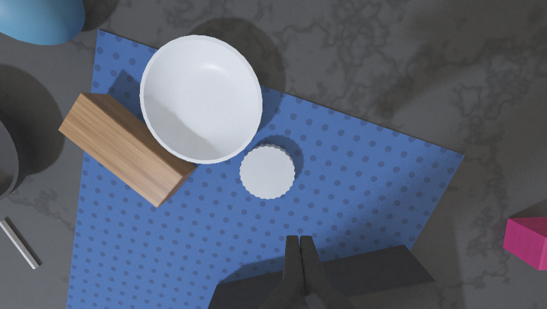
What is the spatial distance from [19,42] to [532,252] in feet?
1.546

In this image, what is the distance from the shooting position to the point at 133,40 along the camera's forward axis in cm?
17.5

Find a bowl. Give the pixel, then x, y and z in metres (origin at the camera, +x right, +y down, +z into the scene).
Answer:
(200,99), at (-0.062, -0.047, 0.177)

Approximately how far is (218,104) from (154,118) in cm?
5.3

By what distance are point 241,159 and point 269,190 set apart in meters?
0.039

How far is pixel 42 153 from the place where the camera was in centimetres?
20.4

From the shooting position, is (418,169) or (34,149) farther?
(34,149)

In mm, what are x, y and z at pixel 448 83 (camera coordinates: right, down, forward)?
(142, -58, 167)

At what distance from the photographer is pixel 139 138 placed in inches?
6.56

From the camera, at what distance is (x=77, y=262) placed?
0.752ft

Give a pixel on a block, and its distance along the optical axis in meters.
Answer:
[125,147], 0.166 meters

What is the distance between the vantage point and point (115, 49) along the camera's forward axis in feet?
0.578

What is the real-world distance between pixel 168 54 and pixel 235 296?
22.2 centimetres

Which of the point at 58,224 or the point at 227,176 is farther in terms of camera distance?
the point at 58,224

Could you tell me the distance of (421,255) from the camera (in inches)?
7.99

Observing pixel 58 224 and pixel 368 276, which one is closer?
pixel 368 276

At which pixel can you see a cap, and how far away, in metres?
(267, 171), 0.180 metres

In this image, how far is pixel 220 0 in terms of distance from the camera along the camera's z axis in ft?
0.539

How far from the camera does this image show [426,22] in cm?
15.9

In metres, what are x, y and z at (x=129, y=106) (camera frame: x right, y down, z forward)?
(-0.129, -0.043, 0.186)
